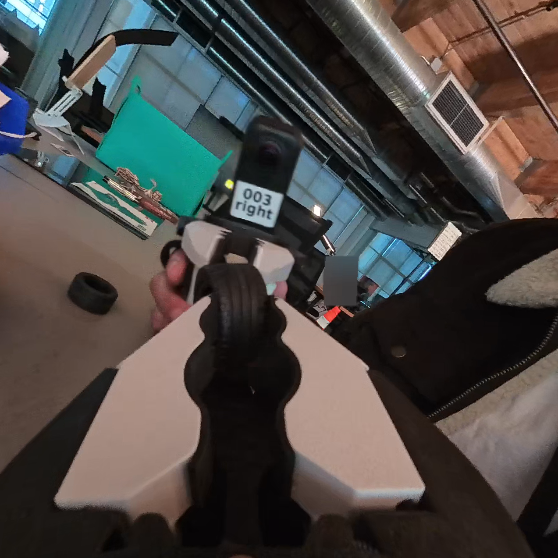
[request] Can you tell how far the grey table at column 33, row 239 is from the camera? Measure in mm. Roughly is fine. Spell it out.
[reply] three hundred ninety-one millimetres
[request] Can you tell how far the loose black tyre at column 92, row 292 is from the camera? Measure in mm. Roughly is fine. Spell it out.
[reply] three hundred twenty-four millimetres
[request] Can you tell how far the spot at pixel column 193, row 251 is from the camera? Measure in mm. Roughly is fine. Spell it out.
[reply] one hundred eighty millimetres
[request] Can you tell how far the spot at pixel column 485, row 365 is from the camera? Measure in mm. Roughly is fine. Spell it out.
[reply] three hundred twenty-four millimetres
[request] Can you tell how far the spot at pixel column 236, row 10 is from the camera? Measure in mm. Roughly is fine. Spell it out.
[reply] five thousand one hundred thirty-seven millimetres
